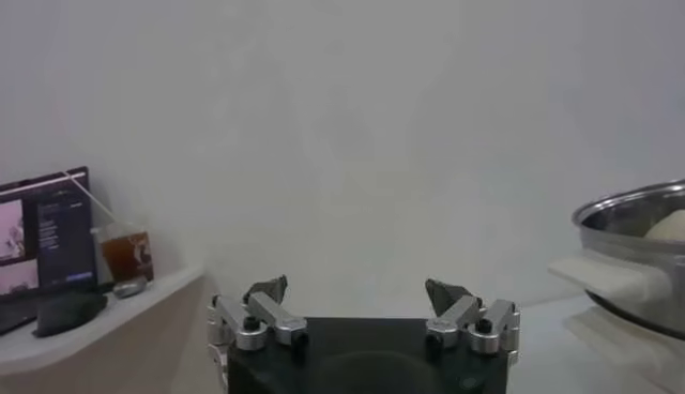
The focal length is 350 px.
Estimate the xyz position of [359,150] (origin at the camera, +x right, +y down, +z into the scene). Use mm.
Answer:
(28, -92, 678)

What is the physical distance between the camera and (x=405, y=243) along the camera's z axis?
68.9 cm

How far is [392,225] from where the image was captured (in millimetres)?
687

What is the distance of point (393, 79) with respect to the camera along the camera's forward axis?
2.166 feet

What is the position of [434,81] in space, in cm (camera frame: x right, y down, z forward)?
(16.7, -21.7, 65.4)

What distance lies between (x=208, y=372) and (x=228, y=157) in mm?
464

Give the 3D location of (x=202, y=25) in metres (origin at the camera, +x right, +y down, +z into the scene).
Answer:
(-0.275, -0.337, 0.680)

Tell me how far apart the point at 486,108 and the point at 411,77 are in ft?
0.494

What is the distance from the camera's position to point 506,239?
0.672 meters

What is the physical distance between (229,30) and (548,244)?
0.737 metres

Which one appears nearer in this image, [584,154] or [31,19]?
[584,154]

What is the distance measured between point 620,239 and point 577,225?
0.072 meters

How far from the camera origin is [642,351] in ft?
0.907

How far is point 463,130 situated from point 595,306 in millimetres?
397

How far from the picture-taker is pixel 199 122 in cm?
69.9

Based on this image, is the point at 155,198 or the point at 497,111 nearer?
the point at 497,111

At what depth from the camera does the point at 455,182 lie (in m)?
0.670

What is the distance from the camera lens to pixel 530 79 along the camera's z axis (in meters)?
0.640

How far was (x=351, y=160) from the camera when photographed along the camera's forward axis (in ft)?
2.235

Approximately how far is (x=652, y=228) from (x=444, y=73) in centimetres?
40.4
